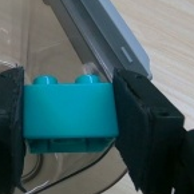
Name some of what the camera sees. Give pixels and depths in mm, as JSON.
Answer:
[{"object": "teal brick", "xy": [68, 114], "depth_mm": 93}]

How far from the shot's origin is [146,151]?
0.078 metres

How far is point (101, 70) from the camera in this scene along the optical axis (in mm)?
124

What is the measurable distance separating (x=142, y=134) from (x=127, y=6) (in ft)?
0.892

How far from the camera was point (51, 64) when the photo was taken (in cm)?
19.7

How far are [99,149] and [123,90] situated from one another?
0.022 m

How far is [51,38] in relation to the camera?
0.588ft

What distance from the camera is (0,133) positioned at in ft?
0.232

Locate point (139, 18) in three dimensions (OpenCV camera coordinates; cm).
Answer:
(4.5, -8.6, 32.3)

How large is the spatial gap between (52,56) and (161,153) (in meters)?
0.126

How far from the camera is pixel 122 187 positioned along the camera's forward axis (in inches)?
9.57

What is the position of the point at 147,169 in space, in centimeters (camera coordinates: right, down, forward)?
(1.2, 1.8, 8.0)

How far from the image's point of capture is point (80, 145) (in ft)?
0.319

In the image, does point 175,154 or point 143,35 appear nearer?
point 175,154

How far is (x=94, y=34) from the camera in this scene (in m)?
0.142

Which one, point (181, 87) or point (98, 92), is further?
point (181, 87)

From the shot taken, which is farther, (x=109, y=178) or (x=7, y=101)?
(x=109, y=178)
